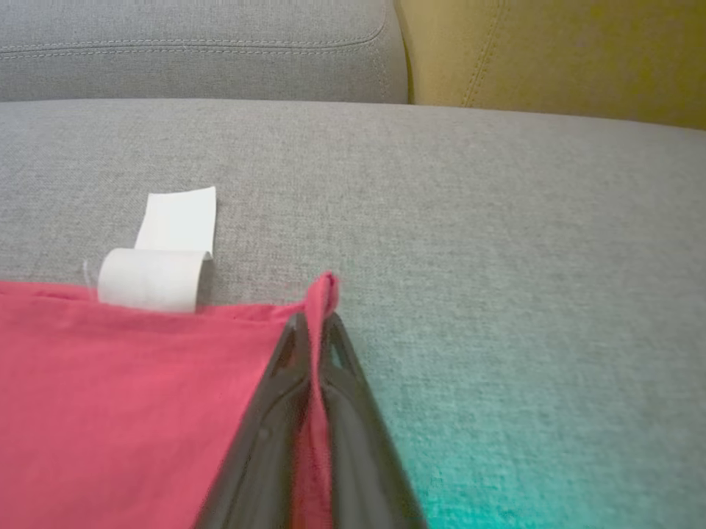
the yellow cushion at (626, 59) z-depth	24.6 centimetres
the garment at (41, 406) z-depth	8.7 centimetres
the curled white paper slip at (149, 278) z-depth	10.4 centimetres
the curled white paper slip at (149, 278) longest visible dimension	2.9 centimetres
